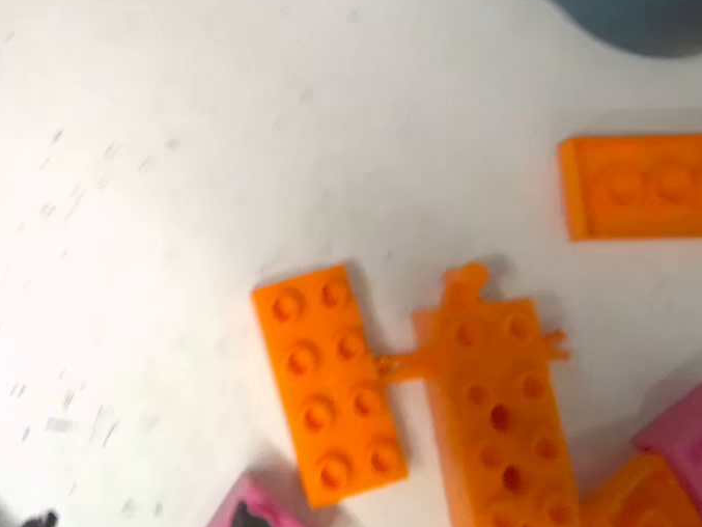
How far away does the loose legos at (507, 467) sit from the point where this was shot? (Unit: centimetres) No need to be exact. Write numbers in words.
Answer: Twenty-four centimetres.
Is the spot at (342, 255) in excess of 10 centimetres from the lens? True or false?
Answer: True.
How far away does the spot at (661, 133) sit from the point where this was shot? (Unit: centimetres) No need to be exact. Write numbers in words.
Answer: Twenty-eight centimetres.
how far away is the spot at (244, 281) from the camera in this shot
(Unit: centimetres) No need to be exact. Write numbers in words.
Answer: Twenty-four centimetres.
